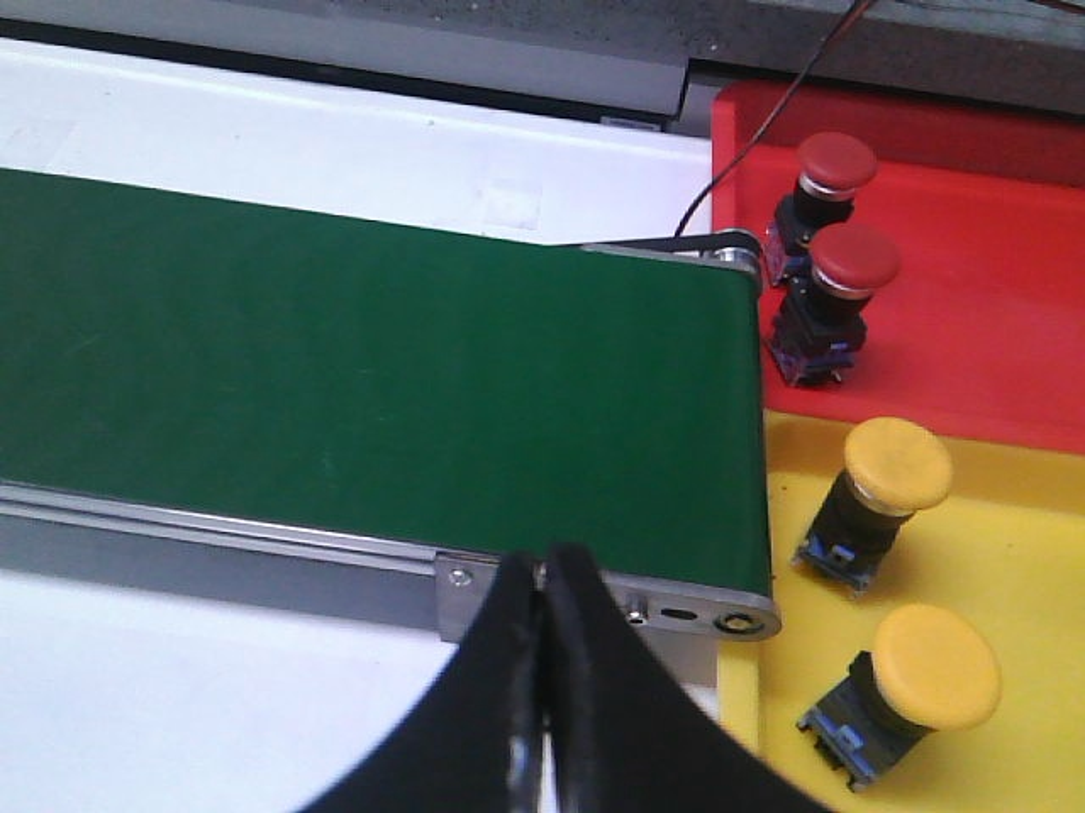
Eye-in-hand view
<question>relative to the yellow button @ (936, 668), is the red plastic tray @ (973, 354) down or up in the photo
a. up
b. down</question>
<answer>a. up</answer>
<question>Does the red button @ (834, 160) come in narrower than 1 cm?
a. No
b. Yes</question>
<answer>a. No</answer>
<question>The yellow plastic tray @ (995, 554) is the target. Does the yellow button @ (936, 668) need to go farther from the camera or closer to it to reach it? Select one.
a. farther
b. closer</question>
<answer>a. farther</answer>
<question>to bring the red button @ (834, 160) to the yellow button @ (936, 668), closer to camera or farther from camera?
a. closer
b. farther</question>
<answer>a. closer</answer>
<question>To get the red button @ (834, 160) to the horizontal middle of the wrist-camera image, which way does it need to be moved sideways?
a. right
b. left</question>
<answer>b. left</answer>
